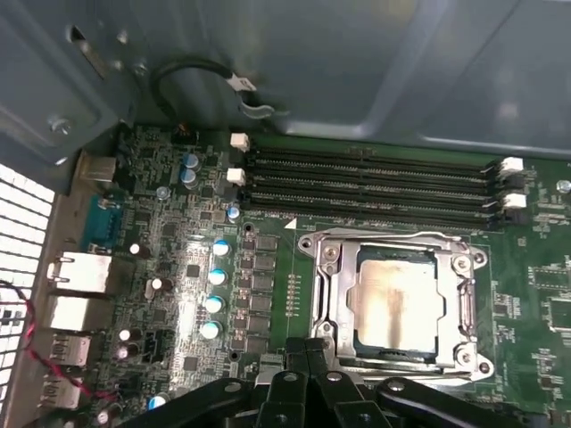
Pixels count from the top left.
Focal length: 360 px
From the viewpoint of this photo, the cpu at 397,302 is 17.7 centimeters away.
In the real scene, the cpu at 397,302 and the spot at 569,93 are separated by 12.0 centimeters, point to point.
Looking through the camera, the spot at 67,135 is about 13.8 centimeters away.
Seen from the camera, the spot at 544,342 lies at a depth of 18.2 centimeters.
